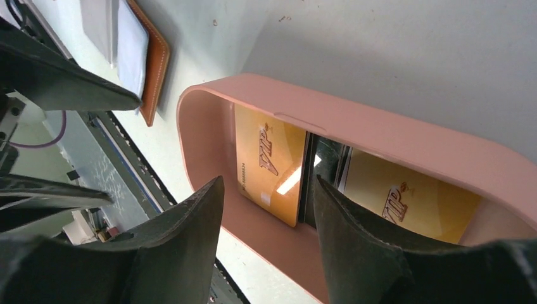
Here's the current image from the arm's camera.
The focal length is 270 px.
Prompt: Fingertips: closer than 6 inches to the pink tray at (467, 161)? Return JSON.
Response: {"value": true}

